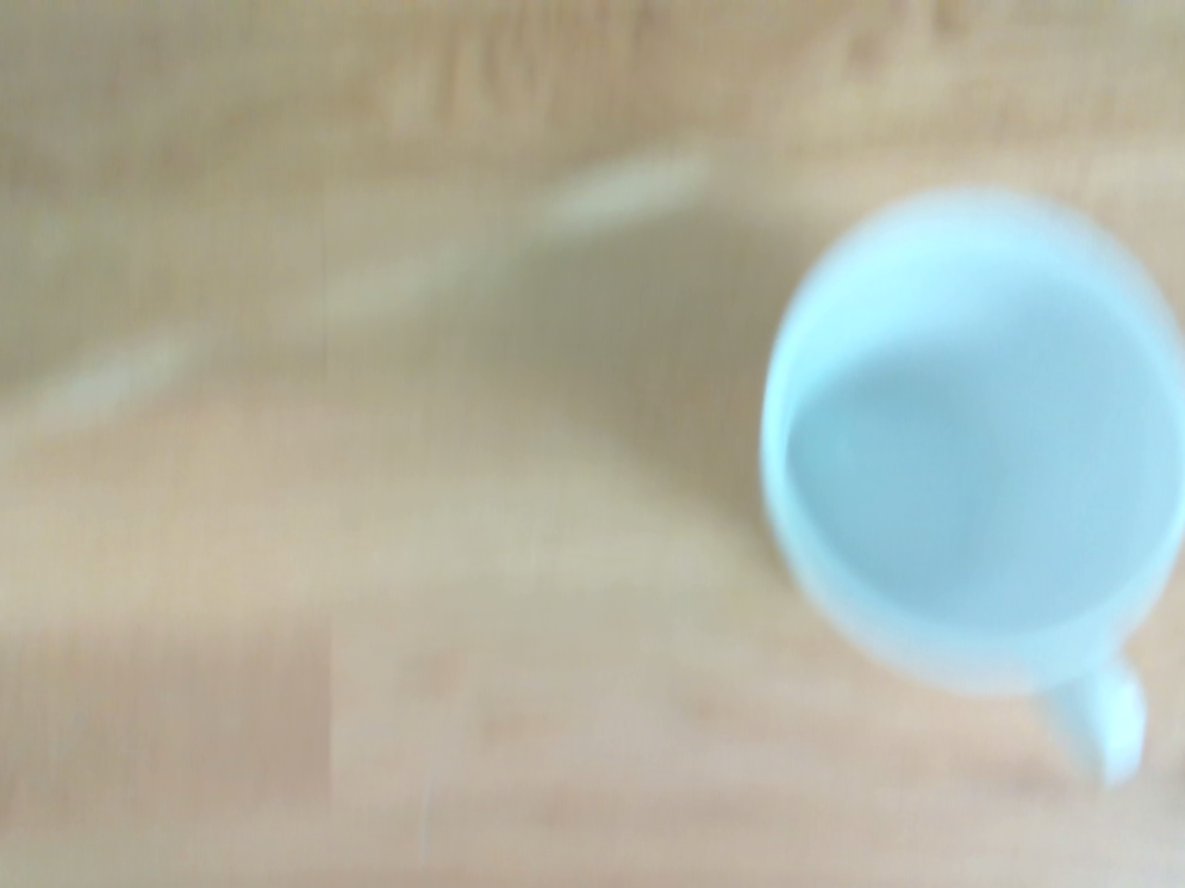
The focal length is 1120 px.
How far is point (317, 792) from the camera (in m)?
0.29
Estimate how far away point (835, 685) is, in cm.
30.1
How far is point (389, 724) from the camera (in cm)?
29.6
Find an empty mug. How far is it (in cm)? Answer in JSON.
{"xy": [972, 446], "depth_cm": 30.4}
